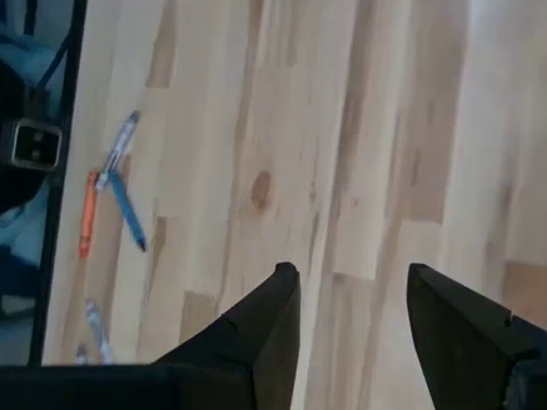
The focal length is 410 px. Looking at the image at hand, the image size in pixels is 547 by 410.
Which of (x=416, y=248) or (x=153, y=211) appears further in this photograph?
(x=153, y=211)

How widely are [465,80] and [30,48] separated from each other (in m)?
0.838

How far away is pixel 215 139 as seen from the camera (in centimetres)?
38.0

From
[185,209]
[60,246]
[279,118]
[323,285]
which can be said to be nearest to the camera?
[323,285]

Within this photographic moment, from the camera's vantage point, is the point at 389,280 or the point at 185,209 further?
the point at 185,209

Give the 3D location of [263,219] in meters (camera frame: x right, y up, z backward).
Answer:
(-0.007, -0.012, -0.352)

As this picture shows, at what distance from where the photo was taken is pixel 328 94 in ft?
1.078

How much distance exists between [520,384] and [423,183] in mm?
250

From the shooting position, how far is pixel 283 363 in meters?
0.077

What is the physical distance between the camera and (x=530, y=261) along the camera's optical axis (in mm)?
251

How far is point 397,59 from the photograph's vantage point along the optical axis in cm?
30.2

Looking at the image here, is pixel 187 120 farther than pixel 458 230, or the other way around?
pixel 187 120

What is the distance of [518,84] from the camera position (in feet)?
0.854

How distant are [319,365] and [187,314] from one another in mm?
136

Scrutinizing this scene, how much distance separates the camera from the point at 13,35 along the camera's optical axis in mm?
810

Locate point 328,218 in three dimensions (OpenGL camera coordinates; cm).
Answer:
(4.5, -1.1, -32.3)

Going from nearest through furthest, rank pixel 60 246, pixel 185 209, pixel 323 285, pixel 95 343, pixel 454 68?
pixel 454 68
pixel 323 285
pixel 185 209
pixel 95 343
pixel 60 246

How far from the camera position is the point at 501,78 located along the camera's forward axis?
0.872 ft

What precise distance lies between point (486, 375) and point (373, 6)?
1.036 ft

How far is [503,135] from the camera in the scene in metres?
0.263

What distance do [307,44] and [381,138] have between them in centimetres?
10.5

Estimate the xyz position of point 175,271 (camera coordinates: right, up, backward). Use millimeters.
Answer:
(-90, -63, -394)

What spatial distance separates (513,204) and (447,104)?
0.085 meters
